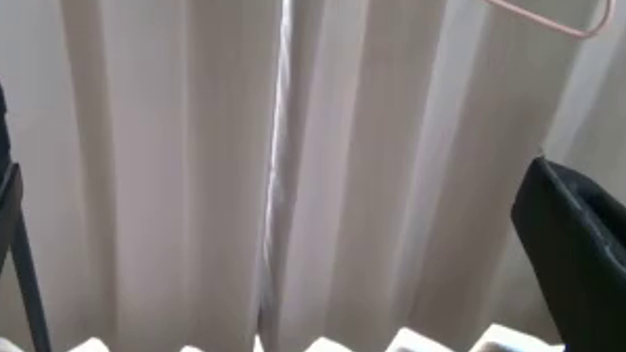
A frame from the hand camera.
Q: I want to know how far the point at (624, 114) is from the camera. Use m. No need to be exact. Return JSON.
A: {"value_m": 1.12}
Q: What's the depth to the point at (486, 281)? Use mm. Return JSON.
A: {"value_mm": 1299}
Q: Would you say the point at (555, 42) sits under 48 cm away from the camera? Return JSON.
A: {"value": false}
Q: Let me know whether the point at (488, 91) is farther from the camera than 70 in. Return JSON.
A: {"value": false}
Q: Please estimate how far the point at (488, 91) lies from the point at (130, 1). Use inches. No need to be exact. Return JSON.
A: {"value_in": 21}
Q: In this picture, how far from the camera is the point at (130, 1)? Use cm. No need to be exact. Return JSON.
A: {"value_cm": 86}
